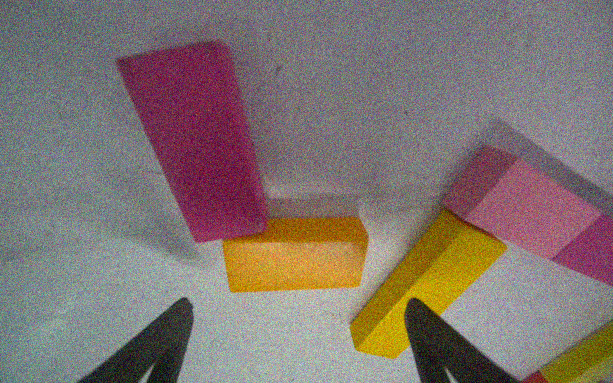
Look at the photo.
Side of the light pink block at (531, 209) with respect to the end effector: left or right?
Right
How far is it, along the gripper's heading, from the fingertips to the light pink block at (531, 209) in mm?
About 14 mm
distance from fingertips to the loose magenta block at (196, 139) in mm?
About 78 mm
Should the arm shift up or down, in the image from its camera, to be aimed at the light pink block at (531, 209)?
Up
